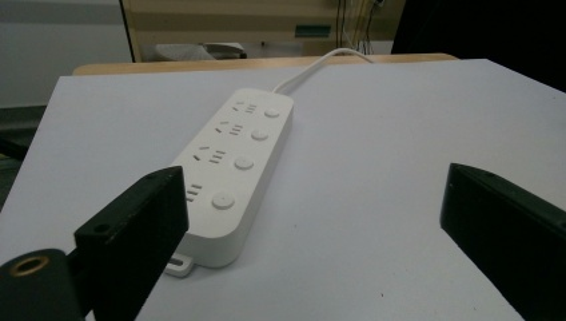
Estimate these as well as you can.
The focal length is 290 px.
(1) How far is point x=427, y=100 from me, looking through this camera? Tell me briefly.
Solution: Close to 17.6 inches.
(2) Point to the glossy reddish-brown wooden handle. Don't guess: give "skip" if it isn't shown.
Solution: skip
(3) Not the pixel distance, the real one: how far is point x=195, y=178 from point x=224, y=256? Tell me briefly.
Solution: 2.3 inches or so.
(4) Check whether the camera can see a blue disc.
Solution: No.
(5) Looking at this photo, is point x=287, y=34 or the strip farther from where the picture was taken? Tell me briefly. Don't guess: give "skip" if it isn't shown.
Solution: Point x=287, y=34 is farther.
